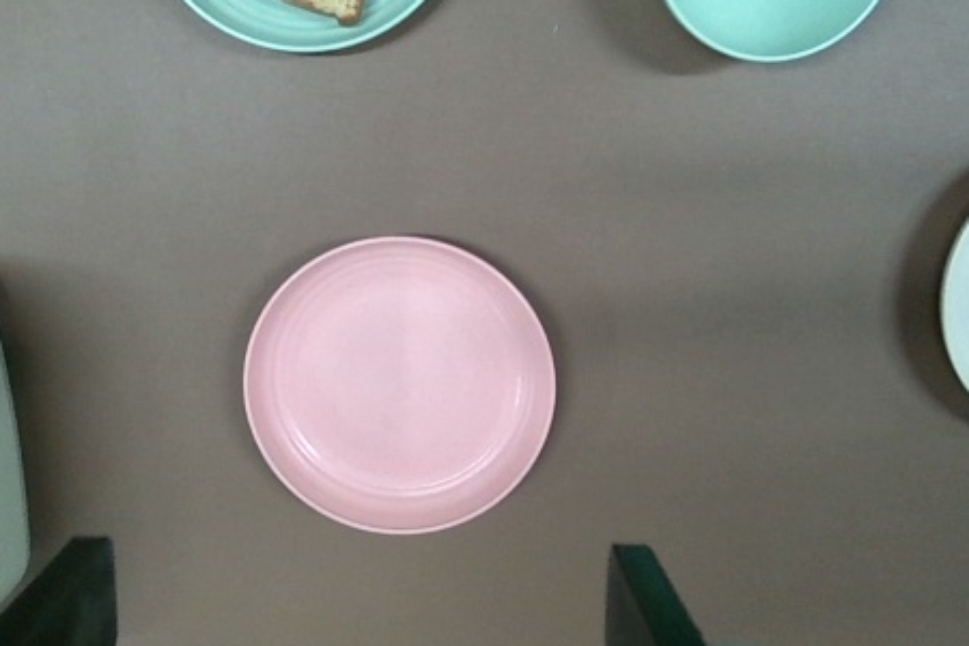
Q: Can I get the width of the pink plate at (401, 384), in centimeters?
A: 20.1 cm wide.
